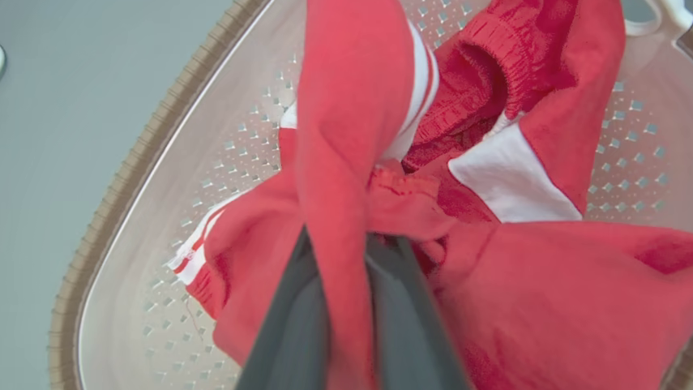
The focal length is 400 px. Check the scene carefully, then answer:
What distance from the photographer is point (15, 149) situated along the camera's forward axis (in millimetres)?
386

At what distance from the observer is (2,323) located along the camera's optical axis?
0.374 metres

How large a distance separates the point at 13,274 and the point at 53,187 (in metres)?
0.089

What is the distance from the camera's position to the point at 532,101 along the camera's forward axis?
0.184 m

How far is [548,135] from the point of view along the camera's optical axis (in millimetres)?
175

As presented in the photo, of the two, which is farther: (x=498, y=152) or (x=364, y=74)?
(x=498, y=152)

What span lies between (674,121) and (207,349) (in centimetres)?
28.3

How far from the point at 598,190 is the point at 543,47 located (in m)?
0.095

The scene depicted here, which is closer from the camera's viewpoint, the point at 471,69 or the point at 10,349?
the point at 471,69

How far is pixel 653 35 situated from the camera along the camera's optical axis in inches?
6.03

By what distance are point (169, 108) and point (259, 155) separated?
0.265 feet

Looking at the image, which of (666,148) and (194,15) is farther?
(194,15)

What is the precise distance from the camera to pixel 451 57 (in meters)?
0.205

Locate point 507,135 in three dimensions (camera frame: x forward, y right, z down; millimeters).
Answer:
(181, 76, -28)

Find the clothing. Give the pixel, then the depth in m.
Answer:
(344, 93), 0.086 m

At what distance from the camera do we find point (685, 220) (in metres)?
0.163

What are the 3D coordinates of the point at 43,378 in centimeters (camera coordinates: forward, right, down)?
(36.1, -26.9, 16.3)

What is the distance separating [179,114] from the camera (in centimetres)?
18.8
